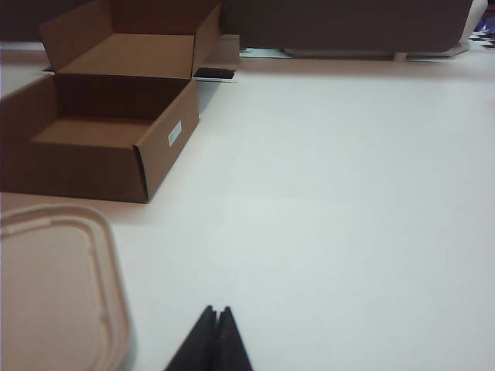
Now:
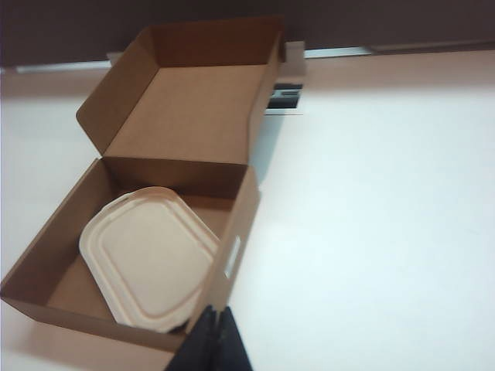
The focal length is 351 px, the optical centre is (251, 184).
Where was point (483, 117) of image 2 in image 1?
[371, 88]
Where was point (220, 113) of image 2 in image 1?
[168, 56]
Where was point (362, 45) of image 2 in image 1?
[284, 46]
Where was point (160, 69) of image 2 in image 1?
[114, 33]
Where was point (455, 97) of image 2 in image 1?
[351, 79]
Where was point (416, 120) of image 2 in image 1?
[323, 88]
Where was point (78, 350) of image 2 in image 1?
[10, 205]
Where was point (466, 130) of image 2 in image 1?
[359, 93]
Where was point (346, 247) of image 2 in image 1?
[269, 144]
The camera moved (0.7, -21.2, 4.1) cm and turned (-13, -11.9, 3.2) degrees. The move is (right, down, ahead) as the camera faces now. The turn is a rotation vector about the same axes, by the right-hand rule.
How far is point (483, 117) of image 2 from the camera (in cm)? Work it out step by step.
In image 1: (371, 88)
Lens distortion: small
Corrected for the turn = (371, 88) rotated by (13, 11.9, -3.2) degrees = (469, -32)
Parallax in y = -32 − 117 = -149 px
Pixels from centre = -32 − 184 = -216 px
Depth = (focal length × move down − pixels from centre × move ahead) ÷ parallax = (351 × (-21.2) − (-216) × 4.1) ÷ (-149) = (-7441.2 − (-885.6)) ÷ (-149) = -6555.6 ÷ (-149) = 44.0 cm
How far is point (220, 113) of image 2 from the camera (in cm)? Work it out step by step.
In image 1: (168, 56)
Lens distortion: small
Corrected for the turn = (168, 56) rotated by (13, 11.9, -3.2) degrees = (228, -35)
Parallax in y = -35 − 113 = -148 px
Pixels from centre = -35 − 184 = -219 px
Depth = (focal length × move down − pixels from centre × move ahead) ÷ parallax = (351 × (-21.2) − (-219) × 4.1) ÷ (-148) = (-7441.2 − (-897.9)) ÷ (-148) = -6543.3 ÷ (-148) = 44.2 cm
